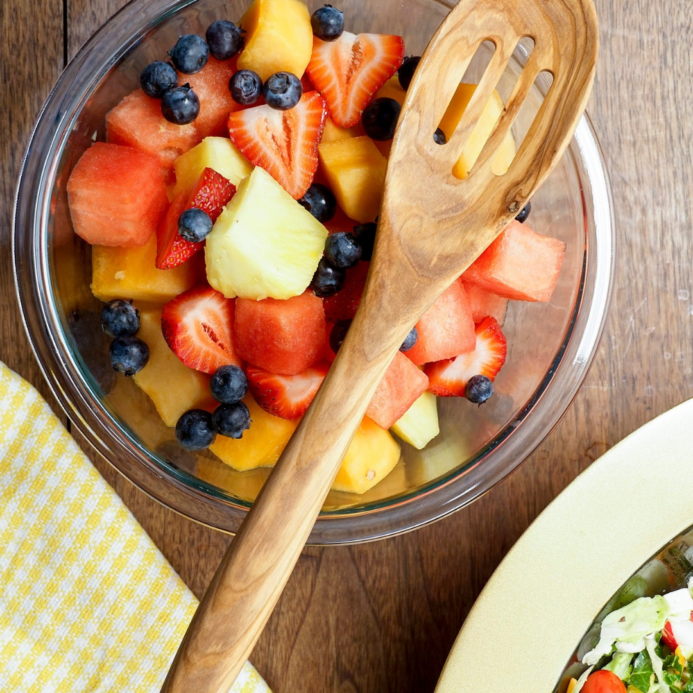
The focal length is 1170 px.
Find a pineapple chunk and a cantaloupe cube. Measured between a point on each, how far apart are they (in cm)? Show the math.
Pineapple chunk: at (264, 242), depth ≈ 39.0 cm
Cantaloupe cube: at (168, 373), depth ≈ 42.4 cm
Difference across the image ≈ 5.8 cm
Depth difference = 42.4 − 39.0 = 3.4 cm
Distance = √(difference across the image² + depth difference²) = √(5.8² + 3.4²) = 6.7 cm
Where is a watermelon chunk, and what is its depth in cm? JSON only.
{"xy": [115, 196], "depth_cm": 40.4}
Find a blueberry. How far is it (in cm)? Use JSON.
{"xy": [196, 430], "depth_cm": 41.0}
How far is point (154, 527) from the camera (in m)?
0.463
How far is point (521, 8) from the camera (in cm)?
38.9
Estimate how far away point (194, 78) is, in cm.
41.5
